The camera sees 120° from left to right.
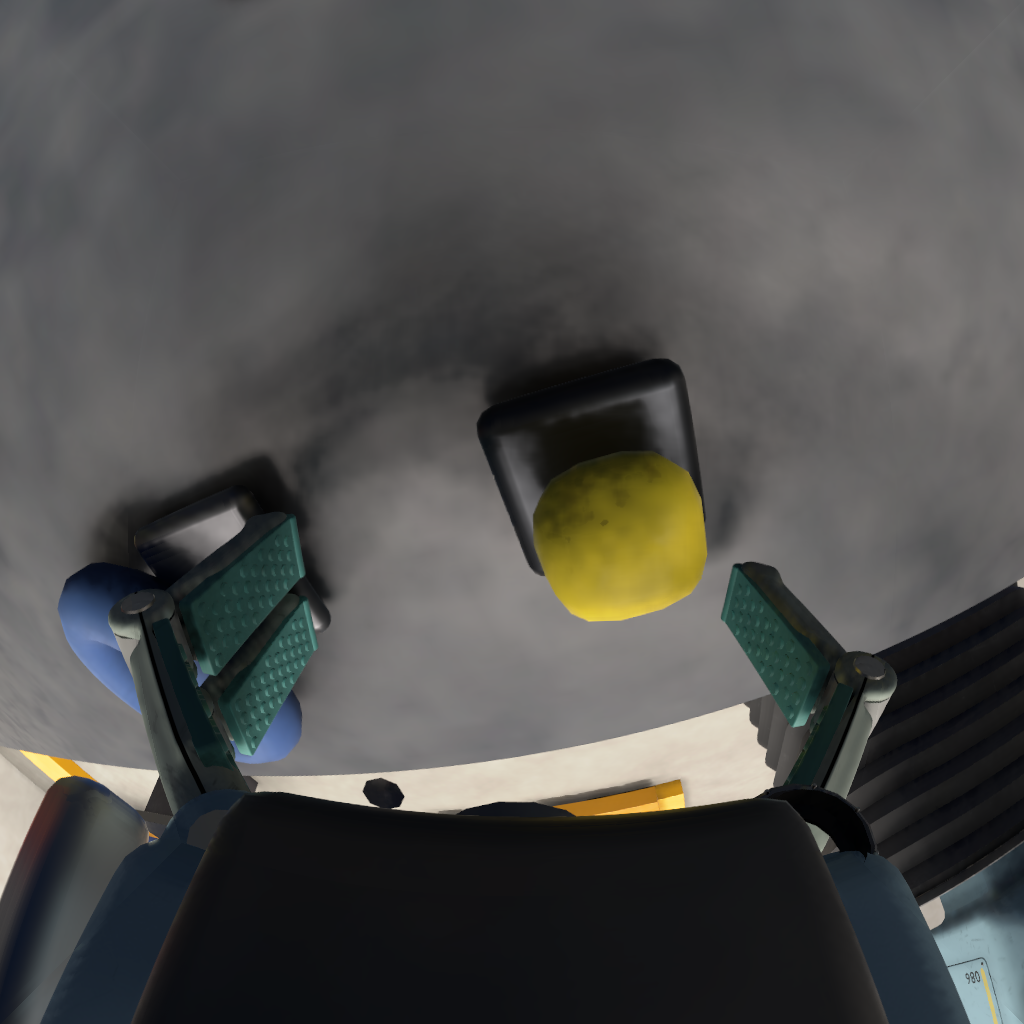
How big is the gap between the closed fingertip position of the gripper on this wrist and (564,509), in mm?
52

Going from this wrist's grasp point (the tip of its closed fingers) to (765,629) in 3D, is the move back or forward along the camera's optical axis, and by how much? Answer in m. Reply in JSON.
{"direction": "back", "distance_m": 0.025}

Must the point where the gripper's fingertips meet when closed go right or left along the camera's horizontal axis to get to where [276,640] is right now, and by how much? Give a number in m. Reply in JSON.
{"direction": "left", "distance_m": 0.062}

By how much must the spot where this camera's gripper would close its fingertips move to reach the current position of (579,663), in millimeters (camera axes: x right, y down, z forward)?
(24, 34, 41)

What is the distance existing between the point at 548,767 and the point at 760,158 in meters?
2.041

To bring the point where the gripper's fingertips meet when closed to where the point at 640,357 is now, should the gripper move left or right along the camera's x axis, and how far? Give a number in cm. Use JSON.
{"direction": "right", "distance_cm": 3.1}

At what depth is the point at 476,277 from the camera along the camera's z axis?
10.4 cm

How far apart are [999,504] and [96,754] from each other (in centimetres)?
59.2

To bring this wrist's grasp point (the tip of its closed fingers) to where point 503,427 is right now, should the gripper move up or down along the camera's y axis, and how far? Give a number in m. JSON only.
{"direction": "up", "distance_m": 0.040}

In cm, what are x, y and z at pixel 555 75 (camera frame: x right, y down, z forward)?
(1.0, -9.7, 7.8)

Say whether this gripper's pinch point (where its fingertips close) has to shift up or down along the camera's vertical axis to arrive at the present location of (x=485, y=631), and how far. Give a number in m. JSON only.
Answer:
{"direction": "down", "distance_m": 0.019}

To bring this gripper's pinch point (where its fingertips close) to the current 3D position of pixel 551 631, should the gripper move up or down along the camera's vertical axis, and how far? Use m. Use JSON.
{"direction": "down", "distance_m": 0.019}

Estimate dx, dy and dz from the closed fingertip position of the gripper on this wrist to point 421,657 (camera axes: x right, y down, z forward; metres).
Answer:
(-0.034, 0.031, 0.039)

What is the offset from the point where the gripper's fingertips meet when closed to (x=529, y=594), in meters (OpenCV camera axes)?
(0.004, 0.005, 0.023)

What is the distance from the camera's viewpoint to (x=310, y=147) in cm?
8.5

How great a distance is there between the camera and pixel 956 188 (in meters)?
0.078

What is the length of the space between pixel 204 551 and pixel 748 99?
0.192 meters

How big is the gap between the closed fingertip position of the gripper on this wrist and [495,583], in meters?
0.021

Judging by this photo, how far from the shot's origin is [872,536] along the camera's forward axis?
14.4 centimetres

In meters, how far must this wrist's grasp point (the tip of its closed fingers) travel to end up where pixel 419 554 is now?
0.034
